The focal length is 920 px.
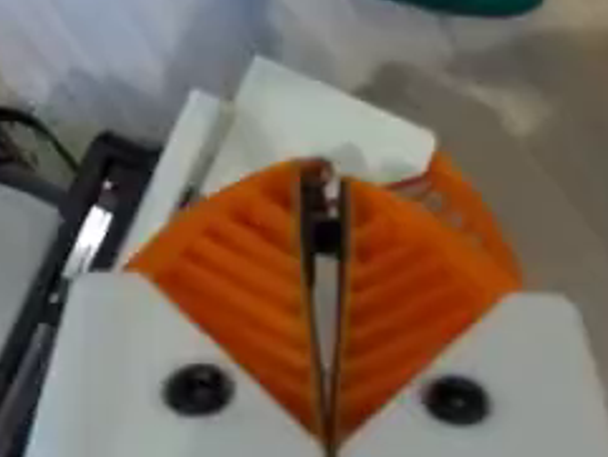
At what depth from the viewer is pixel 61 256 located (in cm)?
22.8

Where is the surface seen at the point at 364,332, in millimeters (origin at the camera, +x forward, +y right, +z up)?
(157, 10, -17)

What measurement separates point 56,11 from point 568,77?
0.237 m

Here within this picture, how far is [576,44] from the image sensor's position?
37.7cm

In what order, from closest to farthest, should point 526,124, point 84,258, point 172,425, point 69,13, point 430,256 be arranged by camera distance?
point 172,425, point 430,256, point 84,258, point 526,124, point 69,13

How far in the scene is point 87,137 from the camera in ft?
1.434

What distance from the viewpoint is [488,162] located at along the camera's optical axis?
1.293 ft

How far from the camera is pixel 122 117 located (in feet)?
1.414

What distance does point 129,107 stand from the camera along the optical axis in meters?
0.429

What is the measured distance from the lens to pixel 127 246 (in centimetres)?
22.7

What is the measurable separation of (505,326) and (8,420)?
136mm

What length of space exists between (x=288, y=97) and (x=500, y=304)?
97 mm

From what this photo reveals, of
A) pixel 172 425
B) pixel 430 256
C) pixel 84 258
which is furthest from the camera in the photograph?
pixel 84 258

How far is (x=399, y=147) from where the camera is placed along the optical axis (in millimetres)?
232

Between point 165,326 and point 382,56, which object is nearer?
point 165,326

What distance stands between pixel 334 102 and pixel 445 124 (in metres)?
0.171

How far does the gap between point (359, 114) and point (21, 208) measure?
0.283ft

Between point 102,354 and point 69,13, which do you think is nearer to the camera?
point 102,354

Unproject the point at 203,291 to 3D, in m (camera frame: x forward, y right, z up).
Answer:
(0.163, -0.018, -0.011)

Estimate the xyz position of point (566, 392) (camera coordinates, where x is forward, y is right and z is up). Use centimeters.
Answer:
(14.5, 4.0, -2.5)

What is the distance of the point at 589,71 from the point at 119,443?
0.986 feet

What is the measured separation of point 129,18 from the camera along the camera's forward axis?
42.2 centimetres

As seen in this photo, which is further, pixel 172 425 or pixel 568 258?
pixel 568 258
